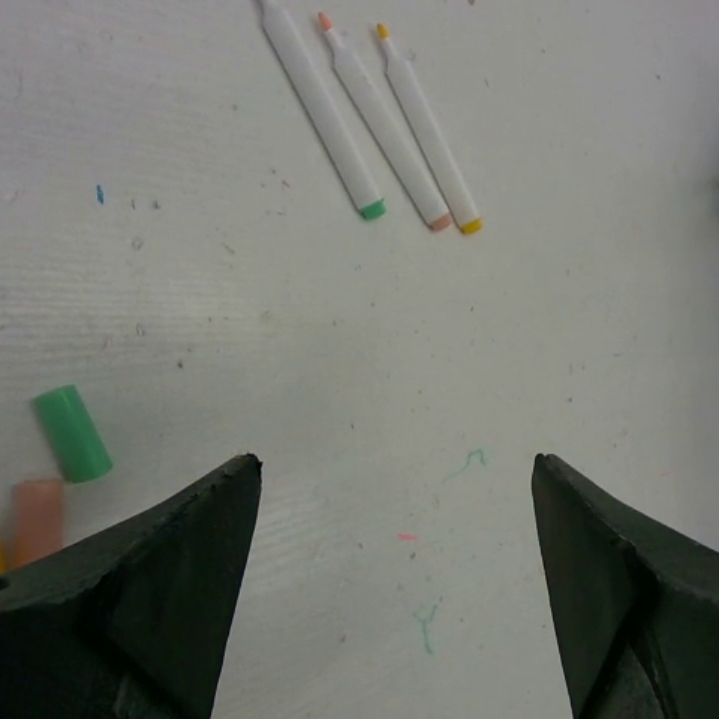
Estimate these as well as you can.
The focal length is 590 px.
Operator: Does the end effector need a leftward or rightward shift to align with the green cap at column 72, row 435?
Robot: Left.
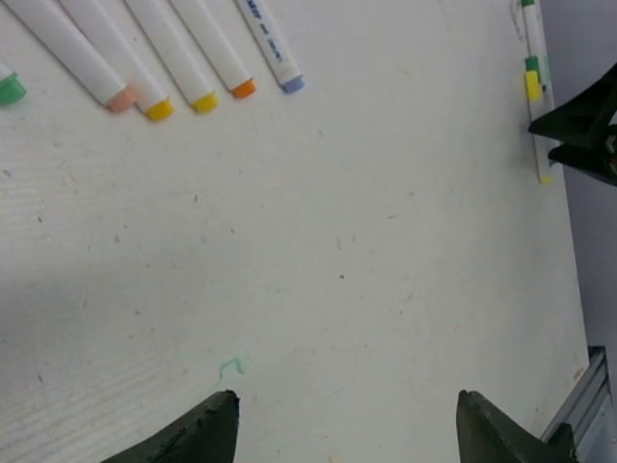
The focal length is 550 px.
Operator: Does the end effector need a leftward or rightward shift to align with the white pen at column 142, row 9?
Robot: Left.
